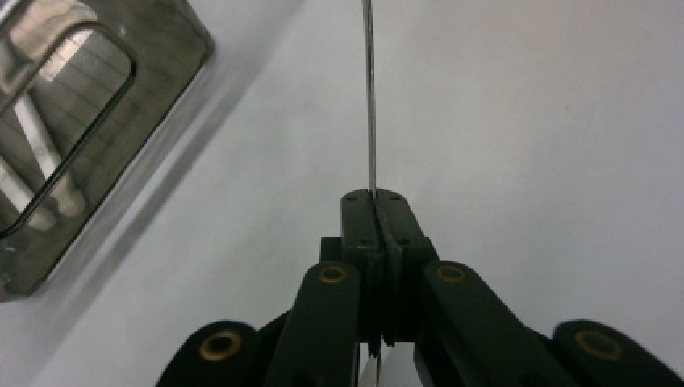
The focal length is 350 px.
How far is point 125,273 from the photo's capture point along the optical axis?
15.5 centimetres

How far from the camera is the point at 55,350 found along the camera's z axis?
15.1 cm

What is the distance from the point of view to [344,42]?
166mm

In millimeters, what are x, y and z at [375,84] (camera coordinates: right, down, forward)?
(15, -50, 161)

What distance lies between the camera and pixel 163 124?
166 millimetres

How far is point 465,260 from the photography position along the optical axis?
0.145 meters

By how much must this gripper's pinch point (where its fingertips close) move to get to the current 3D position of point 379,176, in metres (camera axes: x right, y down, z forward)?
(0.007, -0.015, 0.040)

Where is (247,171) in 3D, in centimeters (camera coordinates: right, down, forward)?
(-4.3, -1.0, 15.9)

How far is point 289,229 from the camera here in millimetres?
153

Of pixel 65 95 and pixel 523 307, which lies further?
pixel 65 95

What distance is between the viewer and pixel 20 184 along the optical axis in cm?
15.6

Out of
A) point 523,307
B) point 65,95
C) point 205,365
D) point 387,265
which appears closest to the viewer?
point 205,365

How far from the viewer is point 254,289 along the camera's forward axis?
150 mm

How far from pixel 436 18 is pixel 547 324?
0.143 metres

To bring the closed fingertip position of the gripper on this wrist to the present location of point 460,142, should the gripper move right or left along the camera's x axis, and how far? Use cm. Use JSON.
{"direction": "right", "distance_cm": 4.3}

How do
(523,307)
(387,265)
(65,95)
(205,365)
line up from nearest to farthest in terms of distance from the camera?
(205,365)
(387,265)
(523,307)
(65,95)

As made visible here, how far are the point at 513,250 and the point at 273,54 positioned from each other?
140mm

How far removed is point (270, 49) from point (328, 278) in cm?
13.4

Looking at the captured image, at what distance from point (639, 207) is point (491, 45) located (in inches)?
3.66

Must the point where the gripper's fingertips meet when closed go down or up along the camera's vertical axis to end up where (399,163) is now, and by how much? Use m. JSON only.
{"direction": "up", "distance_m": 0.021}

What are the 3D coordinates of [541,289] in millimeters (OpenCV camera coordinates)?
(81, 39, 141)

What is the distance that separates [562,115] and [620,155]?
0.029m

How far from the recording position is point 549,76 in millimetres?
155

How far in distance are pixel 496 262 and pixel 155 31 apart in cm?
16.3

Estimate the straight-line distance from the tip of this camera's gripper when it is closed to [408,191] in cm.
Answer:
4.4

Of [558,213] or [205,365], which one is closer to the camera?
[205,365]
